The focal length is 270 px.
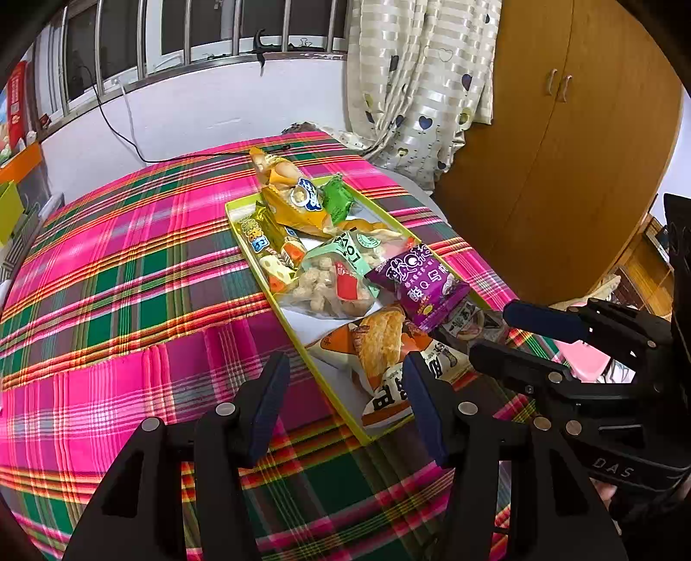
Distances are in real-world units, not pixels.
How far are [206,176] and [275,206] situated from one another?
0.273 metres

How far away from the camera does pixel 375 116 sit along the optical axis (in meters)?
0.689

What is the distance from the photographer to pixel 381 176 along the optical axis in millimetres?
428

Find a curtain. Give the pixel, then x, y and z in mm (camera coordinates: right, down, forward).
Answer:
(415, 86), at (220, -622, 616)

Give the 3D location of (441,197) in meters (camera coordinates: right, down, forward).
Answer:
(0.429, -0.402, 1.056)

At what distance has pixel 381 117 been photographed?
2.273 feet

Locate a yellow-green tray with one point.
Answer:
(268, 276)

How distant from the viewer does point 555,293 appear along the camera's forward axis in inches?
27.51

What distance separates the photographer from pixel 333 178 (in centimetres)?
30.6

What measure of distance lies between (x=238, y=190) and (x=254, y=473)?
364 mm

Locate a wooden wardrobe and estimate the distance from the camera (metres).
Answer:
[540, 151], 0.588 metres

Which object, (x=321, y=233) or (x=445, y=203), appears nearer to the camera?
(x=321, y=233)

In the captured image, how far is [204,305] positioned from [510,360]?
0.241 m

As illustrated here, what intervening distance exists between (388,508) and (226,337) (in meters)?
0.183

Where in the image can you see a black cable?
(130, 142)

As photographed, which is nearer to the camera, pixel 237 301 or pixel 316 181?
pixel 237 301

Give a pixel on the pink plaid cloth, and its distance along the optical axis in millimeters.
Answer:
[130, 281], 232 millimeters

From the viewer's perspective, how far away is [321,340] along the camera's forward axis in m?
0.181

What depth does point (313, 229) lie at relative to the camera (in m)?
0.262

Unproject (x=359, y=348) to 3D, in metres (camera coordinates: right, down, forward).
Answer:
(0.010, 0.035, 0.158)

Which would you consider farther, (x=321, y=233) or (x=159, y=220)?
(x=159, y=220)

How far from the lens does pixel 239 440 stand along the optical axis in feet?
0.215

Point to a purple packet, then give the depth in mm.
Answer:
(423, 289), 186 mm
